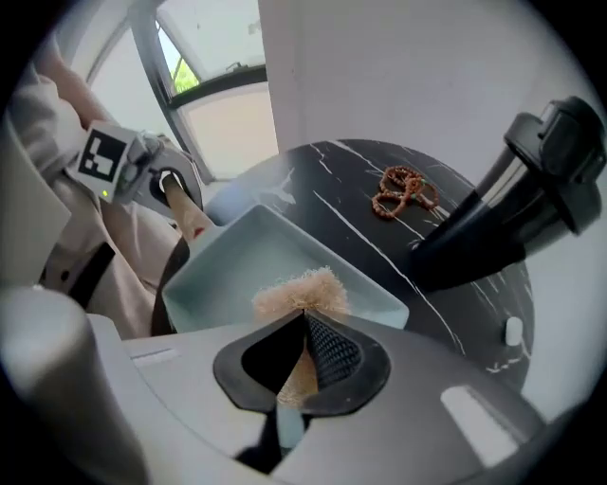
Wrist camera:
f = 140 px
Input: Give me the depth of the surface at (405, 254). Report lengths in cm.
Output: About 16.4 cm.
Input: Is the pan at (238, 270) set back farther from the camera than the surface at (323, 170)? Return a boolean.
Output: False
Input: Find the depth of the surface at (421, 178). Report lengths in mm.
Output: About 209 mm.
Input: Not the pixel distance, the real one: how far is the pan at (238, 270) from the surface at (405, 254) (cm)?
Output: About 21.2 cm.
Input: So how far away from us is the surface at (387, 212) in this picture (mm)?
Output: About 190 mm.
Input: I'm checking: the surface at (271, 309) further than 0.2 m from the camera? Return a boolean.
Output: False
